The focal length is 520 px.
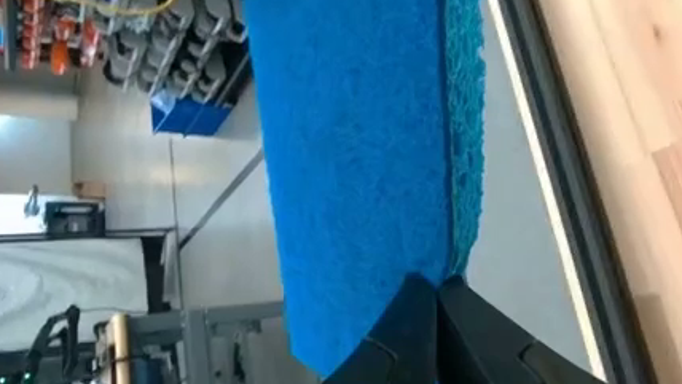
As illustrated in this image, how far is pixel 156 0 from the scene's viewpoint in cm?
254.2

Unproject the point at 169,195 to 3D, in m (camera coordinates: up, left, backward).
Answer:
(-0.034, 1.477, -4.654)

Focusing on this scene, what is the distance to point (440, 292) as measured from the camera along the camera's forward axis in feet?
0.31

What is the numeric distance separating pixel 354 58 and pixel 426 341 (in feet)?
0.20

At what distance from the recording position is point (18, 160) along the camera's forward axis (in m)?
4.89

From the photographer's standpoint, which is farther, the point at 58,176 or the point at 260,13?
the point at 58,176

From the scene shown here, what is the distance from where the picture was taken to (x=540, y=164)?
0.35 meters

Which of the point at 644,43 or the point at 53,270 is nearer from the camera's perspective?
the point at 644,43

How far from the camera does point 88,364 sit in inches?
96.60

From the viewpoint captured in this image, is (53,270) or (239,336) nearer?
(239,336)

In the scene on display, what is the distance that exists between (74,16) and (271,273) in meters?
1.58

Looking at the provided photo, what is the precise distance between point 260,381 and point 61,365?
36.24 inches

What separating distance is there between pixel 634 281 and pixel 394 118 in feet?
0.83

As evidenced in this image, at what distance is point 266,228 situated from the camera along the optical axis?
297.3 centimetres

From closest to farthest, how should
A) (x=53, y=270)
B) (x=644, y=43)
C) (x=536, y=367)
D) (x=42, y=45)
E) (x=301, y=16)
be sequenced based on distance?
(x=536, y=367)
(x=301, y=16)
(x=644, y=43)
(x=42, y=45)
(x=53, y=270)

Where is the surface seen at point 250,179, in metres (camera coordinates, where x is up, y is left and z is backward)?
(0.073, 0.533, -3.189)

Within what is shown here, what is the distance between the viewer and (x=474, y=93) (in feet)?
0.34

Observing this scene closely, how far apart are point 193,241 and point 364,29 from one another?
170.02 inches

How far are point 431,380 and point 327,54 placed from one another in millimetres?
74

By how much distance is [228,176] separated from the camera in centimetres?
352.8

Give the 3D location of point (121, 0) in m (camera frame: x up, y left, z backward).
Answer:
(0.842, 0.959, -2.404)

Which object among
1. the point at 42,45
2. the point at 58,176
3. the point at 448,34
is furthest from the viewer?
the point at 58,176

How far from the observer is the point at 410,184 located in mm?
104
